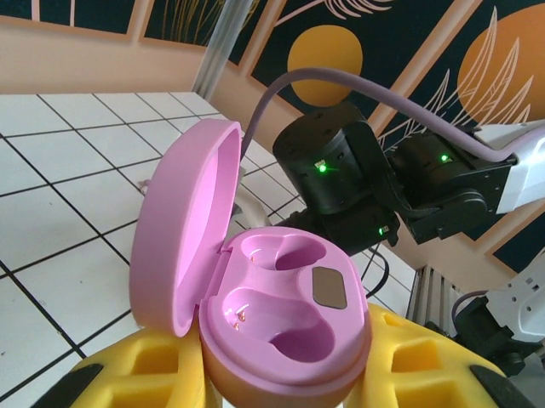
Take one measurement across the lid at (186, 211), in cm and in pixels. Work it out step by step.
Actual size ~ 4.9 cm
Opposite edges: (153, 326), (213, 119)
Size in the image = sqrt((213 - 153)**2 + (326 - 119)**2) = 216 px
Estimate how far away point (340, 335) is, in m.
0.071
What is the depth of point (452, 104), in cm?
67.7
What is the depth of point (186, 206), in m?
0.063
